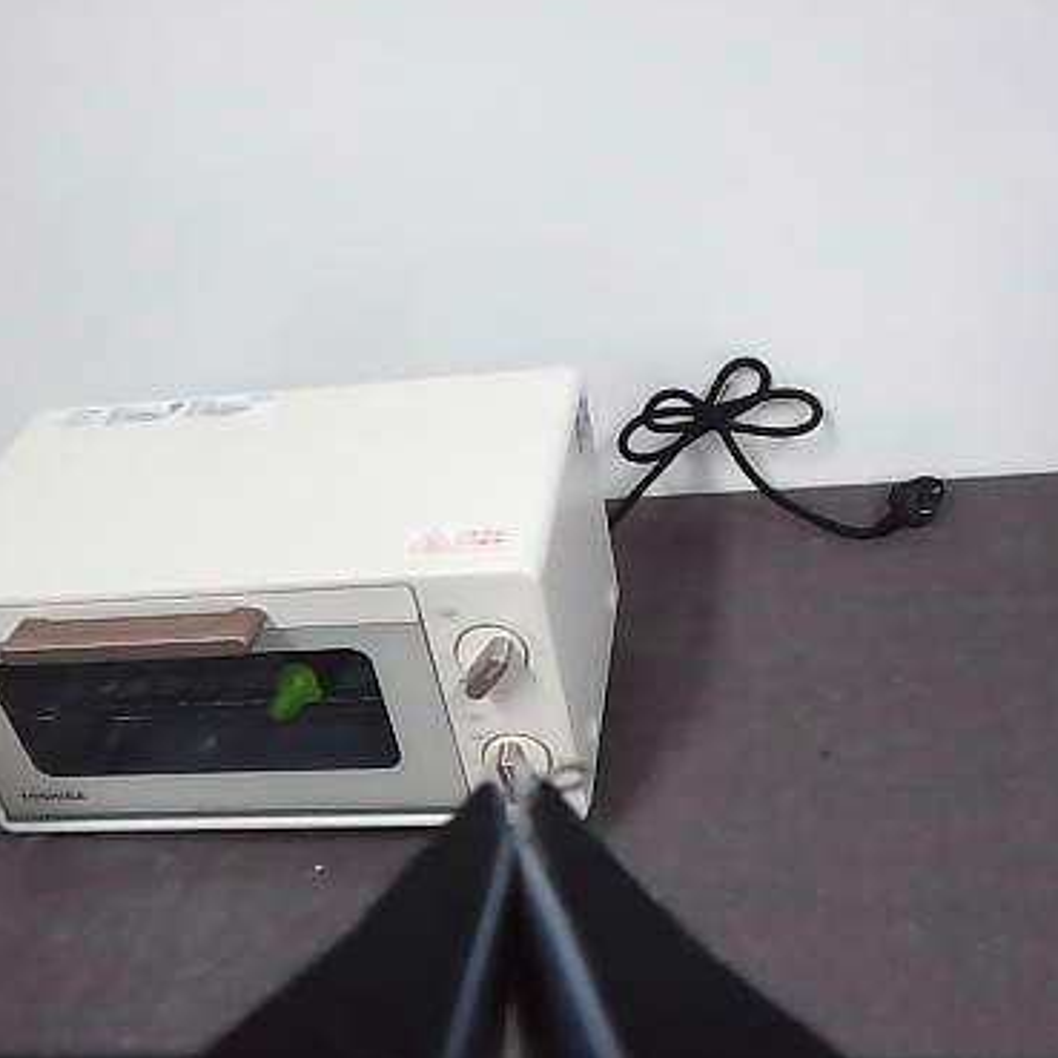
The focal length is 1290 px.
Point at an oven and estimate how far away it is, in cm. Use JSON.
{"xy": [270, 609], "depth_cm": 65.1}
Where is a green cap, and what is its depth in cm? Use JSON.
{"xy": [296, 692], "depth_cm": 68.3}
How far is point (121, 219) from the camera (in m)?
0.954
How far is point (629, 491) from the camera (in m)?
0.996
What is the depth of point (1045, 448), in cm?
96.7
